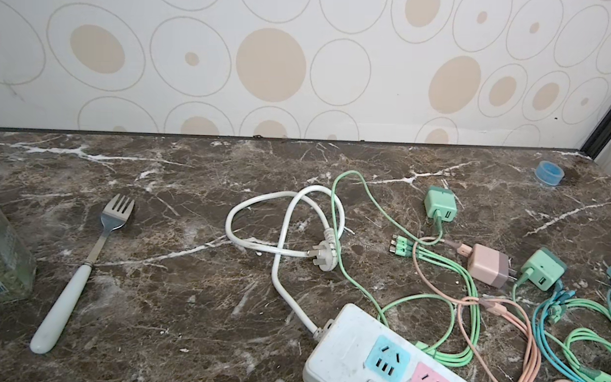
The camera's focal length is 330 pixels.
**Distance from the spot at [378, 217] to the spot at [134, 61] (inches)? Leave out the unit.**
15.4

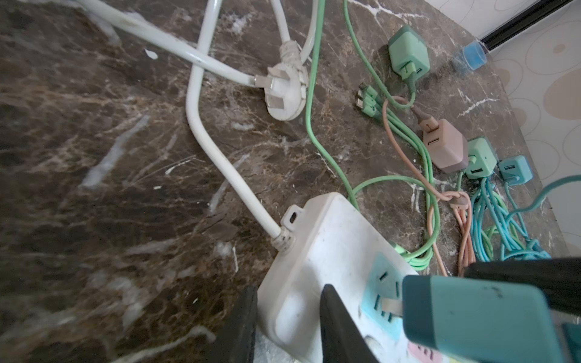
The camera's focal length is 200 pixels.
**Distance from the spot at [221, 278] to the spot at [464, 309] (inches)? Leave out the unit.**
4.2

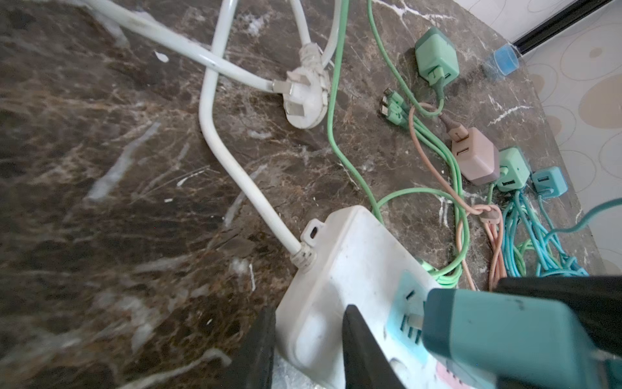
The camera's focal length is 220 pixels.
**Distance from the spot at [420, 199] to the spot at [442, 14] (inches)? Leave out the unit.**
12.3

